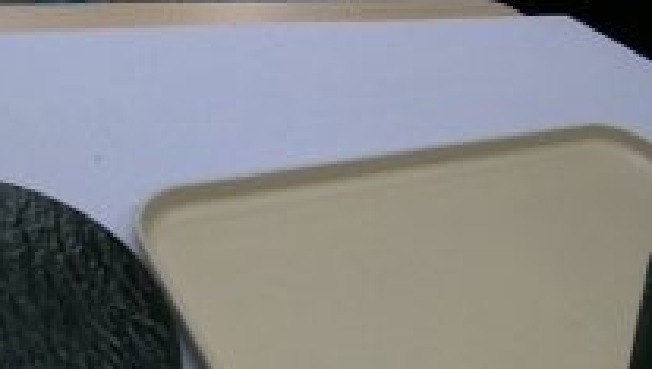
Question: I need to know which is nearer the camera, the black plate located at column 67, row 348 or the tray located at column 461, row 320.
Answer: black plate

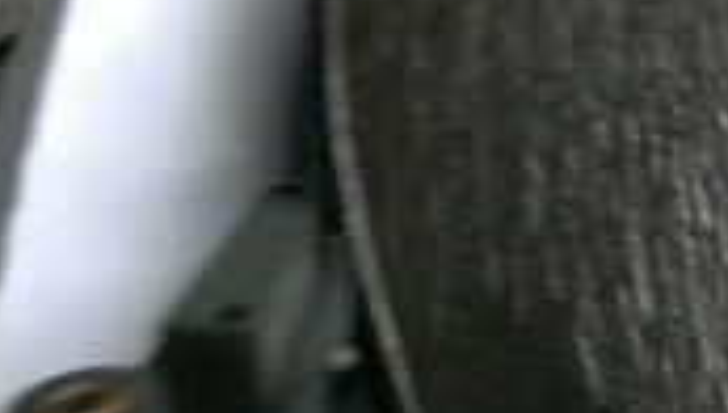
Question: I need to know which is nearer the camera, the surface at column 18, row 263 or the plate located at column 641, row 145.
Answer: surface at column 18, row 263

